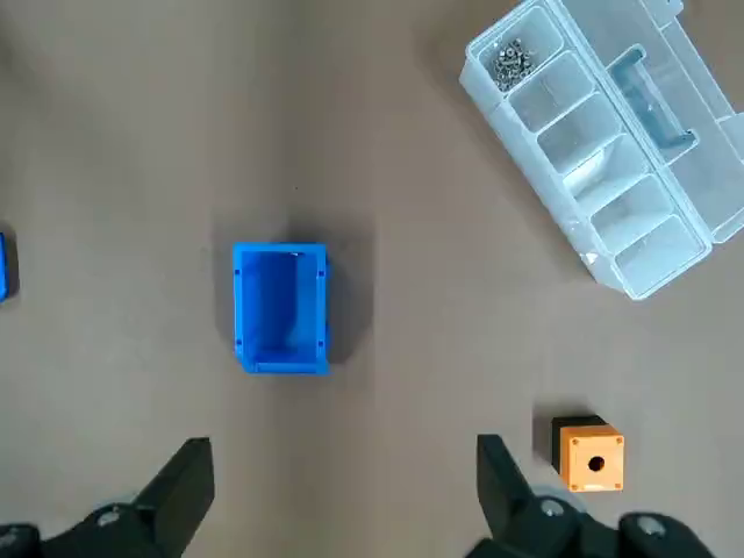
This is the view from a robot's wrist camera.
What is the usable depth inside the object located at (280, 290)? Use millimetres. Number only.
81

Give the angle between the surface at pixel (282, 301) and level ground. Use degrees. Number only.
4

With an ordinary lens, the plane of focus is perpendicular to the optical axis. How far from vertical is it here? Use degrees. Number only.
83

